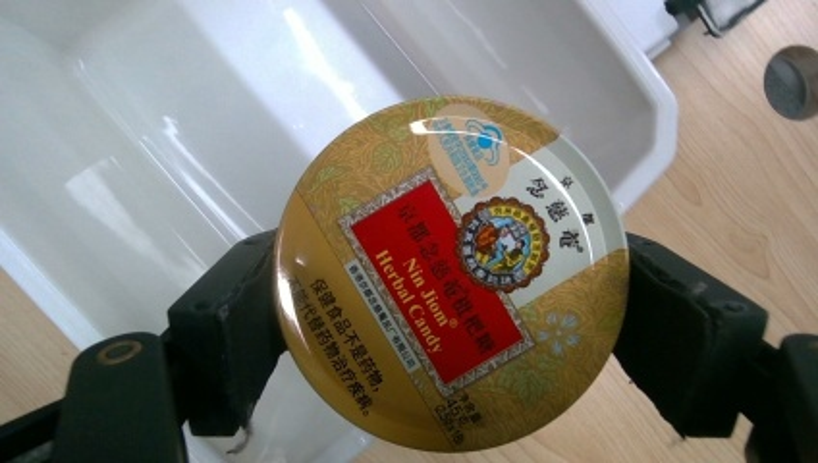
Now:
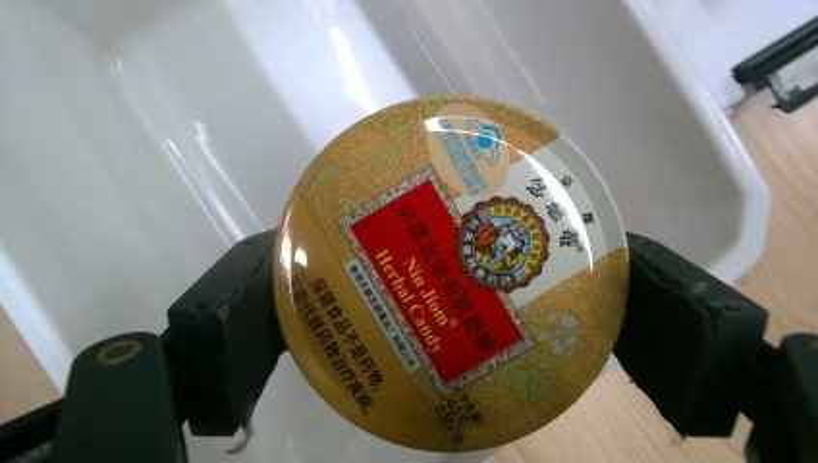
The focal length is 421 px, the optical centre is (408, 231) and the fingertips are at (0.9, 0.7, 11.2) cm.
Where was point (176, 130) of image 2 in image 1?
[149, 127]
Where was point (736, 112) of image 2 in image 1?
[674, 44]
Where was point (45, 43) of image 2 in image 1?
[4, 48]
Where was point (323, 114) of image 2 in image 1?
[292, 103]
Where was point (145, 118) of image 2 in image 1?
[117, 118]
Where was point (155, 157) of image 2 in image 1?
[134, 155]
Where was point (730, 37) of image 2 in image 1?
out of view
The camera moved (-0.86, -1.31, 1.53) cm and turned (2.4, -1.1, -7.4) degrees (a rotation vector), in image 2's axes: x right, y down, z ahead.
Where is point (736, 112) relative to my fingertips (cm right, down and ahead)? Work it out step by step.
In image 1: (674, 44)
Lens distortion: small
Corrected for the turn = (674, 44) rotated by (-2.4, 1.1, 7.4) degrees = (702, 98)
Shift in x = 702 - 736 = -34 px
Pixels from centre = 702 - 408 = 294 px
Depth = (focal length · move right - pixels from centre · move ahead) / shift = (421 · (-0.86) - 294 · 1.53) / (-34) = (-362.06 - 449.82) / (-34) = -811.88 / (-34) = 23.9 cm
Right of the camera ≈ 18.8 cm
Down from the camera ≈ -6.8 cm
From the fingertips = (right, down, depth) - fingertips = (18.8, -6.8, 23.9) - (0.9, 0.7, 11.2) = (17.9, -7.5, 12.7) cm
Is that point where the fingertips would close? no
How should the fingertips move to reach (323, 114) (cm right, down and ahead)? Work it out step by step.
In image 1: (292, 103)
Lens distortion: small
Corrected for the turn = (292, 103) rotated by (-2.4, 1.1, 7.4) degrees = (318, 109)
Shift in x = 318 - 323 = -5 px, too small to triangulate
Depth by eye ≈ 22.9 cm
Right of the camera = (x - centre x) · depth / focal length = (323 - 408) · 22.9 / 421 = -4.6 cm
Down from the camera = (y - centre y) · depth / focal length = (114 - 231) · 22.9 / 421 = -6.4 cm
From the fingertips = (right, down, depth) - fingertips = (-4.6, -6.4, 22.9) - (0.9, 0.7, 11.2) = (-5.5, -7.1, 11.7) cm
Is that point where the fingertips would close? no
